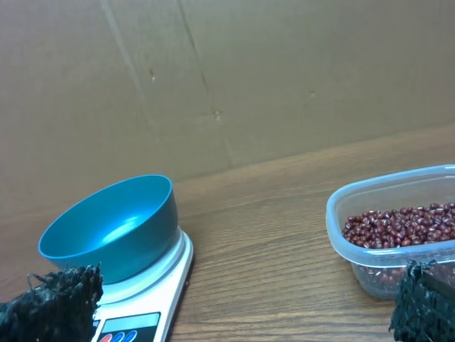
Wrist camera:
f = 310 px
how much distance between gripper fingers and the white scale at pixel (x=135, y=313)
Round it. Say it as you would aloud.

Twenty-nine centimetres

Along the approach direction, how far is the blue bowl at pixel (x=118, y=243) past the fingertips? Round it. Say it as you would aloud.

Eighteen centimetres

Which way must you shift to be aligned with the blue bowl at pixel (x=118, y=243): left or right?

Left

